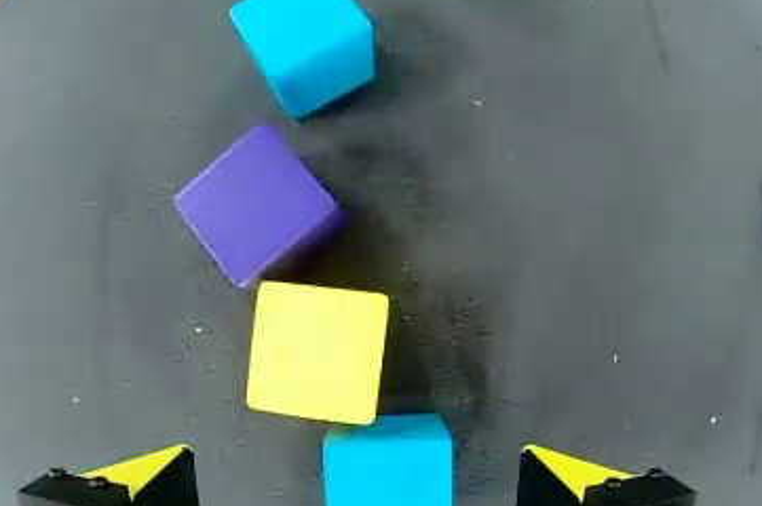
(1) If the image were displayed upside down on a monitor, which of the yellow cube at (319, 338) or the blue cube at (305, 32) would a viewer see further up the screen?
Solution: The yellow cube.
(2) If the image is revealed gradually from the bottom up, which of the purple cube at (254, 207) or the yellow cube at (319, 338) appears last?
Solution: The purple cube.
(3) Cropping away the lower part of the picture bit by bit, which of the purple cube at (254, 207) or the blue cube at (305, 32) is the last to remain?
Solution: The blue cube.
